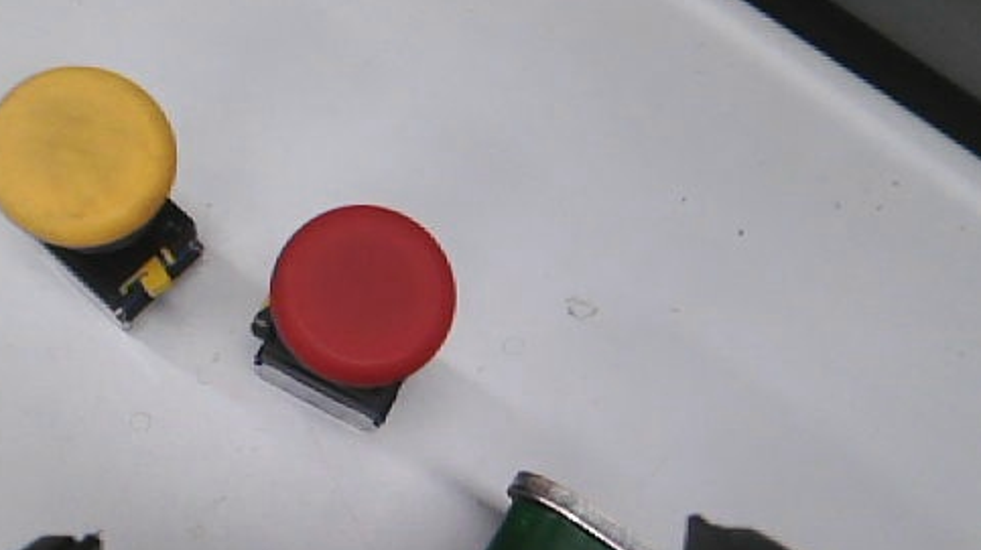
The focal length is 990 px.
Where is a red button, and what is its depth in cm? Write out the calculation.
Location: (362, 285)
Edges: (298, 231), (427, 360)
Size in the image = √((427 - 298)² + (360 - 231)²) = 182 px
Physical size ≈ 3.8 cm
Depth = focal length × physical size / size in the image = 990 × 3.8 / 182 = 20.7 cm
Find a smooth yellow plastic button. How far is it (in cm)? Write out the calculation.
Location: (78, 147)
Edges: (13, 90), (145, 222)
Size in the image = √((145 - 13)² + (222 - 90)²) = 187 px
Physical size ≈ 3.8 cm
Depth = focal length × physical size / size in the image = 990 × 3.8 / 187 = 20.1 cm
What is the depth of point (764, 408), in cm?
29.0
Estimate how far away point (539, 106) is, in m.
0.301
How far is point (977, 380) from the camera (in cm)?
30.2
